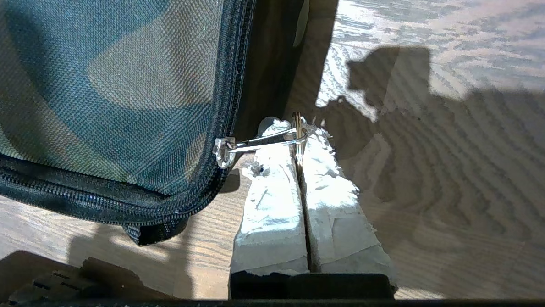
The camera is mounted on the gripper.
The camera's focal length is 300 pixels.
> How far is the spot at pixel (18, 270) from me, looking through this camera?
about 40.0 centimeters
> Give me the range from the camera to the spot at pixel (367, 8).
about 24.4 centimeters
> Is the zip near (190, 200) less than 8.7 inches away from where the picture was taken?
yes
